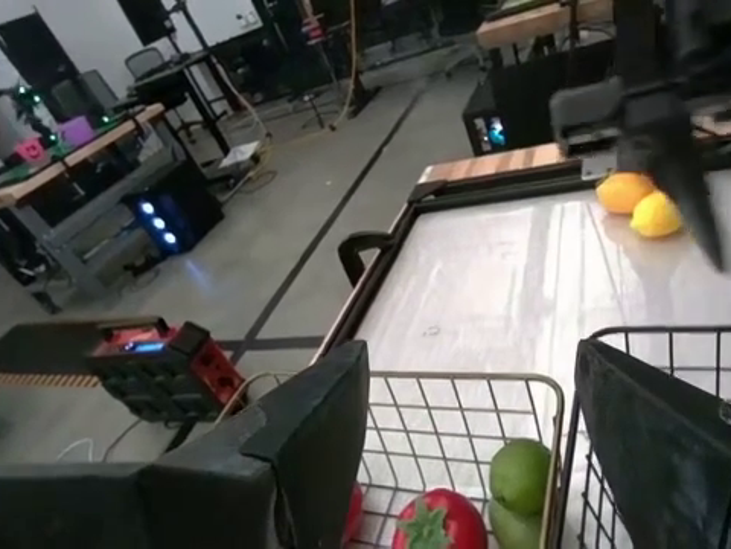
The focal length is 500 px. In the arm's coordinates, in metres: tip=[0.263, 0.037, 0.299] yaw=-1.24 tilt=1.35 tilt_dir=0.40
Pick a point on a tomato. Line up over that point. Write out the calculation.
Tomato: pixel (440, 520)
Spot straight below the gripper: below the picture
Gap right in the picture ≈ -0.074 m
Gap up in the picture ≈ 0.111 m
Picture right, in the arm's axes = (cos(yaw), sin(yaw)) = (cos(-1.24), sin(-1.24)) = (0.325, -0.946)
Picture up, in the arm's axes = (-sin(yaw), cos(yaw)) = (0.946, 0.325)
Move = gap right × picture right + gap up × picture up = -0.074 × (0.325, -0.946) + 0.111 × (0.946, 0.325) = (0.081, 0.106) m
New position = tip + move = (0.263, 0.037) + (0.081, 0.106) = (0.344, 0.143) m
Distance to move = √(0.081² + 0.106²) = 0.133 m
Lined up to begin with (within 0.02 m)? 0.133 ≥ 0.02, so no
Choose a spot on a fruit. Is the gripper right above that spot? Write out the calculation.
Fruit: pixel (521, 459)
Spot straight below the gripper: below the picture
Gap right in the picture ≈ -0.011 m
Gap up in the picture ≈ 0.138 m
Picture right, in the arm's axes = (cos(yaw), sin(yaw)) = (cos(-1.24), sin(-1.24)) = (0.325, -0.946)
Picture up, in the arm's axes = (-sin(yaw), cos(yaw)) = (0.946, 0.325)
Move = gap right × picture right + gap up × picture up = -0.011 × (0.325, -0.946) + 0.138 × (0.946, 0.325) = (0.127, 0.055) m
New position = tip + move = (0.263, 0.037) + (0.127, 0.055) = (0.390, 0.092) m
Distance to move = √(0.127² + 0.055²) = 0.138 m
Lined up (within 0.02 m)? 0.138 ≥ 0.02, so no
